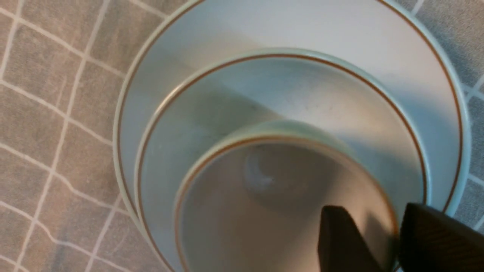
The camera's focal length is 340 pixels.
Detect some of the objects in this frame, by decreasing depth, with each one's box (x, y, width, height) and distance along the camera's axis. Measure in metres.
1. white bowl: [174, 121, 224, 151], 0.182 m
2. white plate: [135, 48, 295, 223], 0.174 m
3. white plate: [113, 0, 357, 226], 0.160 m

